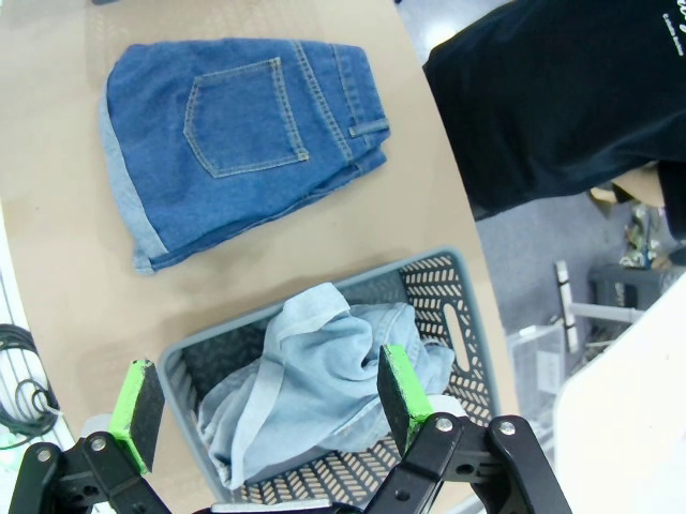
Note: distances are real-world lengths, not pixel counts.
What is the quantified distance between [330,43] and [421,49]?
4.120 feet

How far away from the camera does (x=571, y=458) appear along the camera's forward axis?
24.12 inches

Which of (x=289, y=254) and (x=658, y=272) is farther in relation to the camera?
(x=658, y=272)

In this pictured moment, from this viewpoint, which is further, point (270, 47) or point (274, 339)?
point (270, 47)

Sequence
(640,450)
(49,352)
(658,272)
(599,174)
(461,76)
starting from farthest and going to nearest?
(658,272), (640,450), (461,76), (599,174), (49,352)

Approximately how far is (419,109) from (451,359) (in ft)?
1.109

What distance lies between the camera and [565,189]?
519mm

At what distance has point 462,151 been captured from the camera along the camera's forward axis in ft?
1.995

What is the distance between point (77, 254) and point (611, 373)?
0.938m

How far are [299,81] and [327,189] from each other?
0.445 feet

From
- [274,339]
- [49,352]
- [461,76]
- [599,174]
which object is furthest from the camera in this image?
[461,76]

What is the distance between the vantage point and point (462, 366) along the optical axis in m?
0.408

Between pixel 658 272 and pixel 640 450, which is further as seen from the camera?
pixel 658 272

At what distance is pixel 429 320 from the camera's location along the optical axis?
454 millimetres

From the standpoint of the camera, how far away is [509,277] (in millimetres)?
1496

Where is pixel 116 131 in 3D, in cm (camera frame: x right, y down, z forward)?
(-23.4, -13.7, 33.3)

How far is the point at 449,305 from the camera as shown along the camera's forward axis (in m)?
0.397

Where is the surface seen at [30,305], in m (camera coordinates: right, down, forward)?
(-0.375, 0.050, 0.351)

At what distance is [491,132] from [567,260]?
1.372 metres

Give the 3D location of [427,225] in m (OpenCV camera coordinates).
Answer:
(0.111, -0.052, 0.507)

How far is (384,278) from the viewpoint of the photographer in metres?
0.476

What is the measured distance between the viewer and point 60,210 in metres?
0.366

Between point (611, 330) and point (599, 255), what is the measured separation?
0.397 meters
